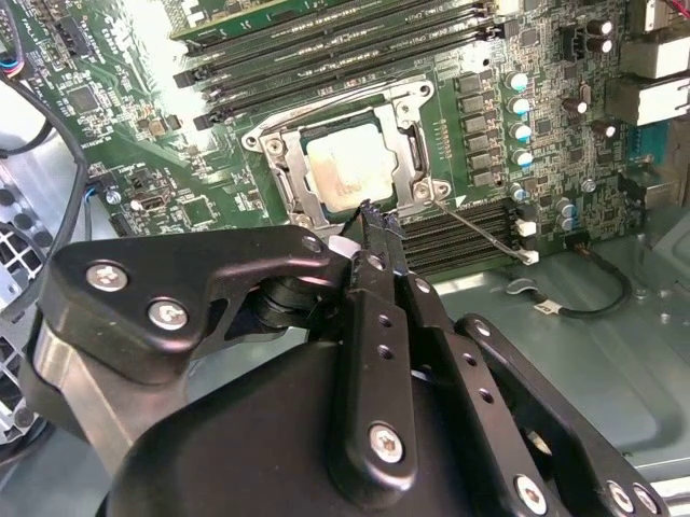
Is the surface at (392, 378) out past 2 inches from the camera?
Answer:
yes
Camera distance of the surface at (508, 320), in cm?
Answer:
23.8 centimetres
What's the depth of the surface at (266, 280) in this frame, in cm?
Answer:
10.5 centimetres
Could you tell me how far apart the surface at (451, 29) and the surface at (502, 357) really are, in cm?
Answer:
16.2 centimetres
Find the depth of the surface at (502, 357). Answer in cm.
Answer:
10.7 centimetres
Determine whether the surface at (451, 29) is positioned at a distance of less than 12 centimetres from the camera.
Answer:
no
